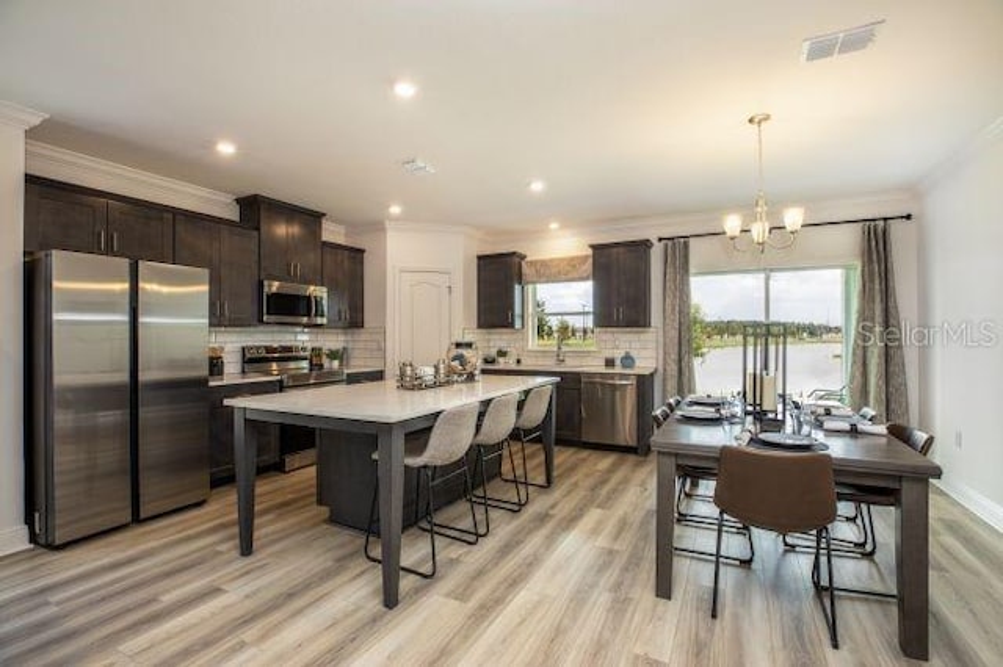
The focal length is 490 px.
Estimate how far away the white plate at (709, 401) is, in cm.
358.2
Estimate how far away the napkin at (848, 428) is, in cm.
266.0
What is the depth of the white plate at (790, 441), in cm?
238.7
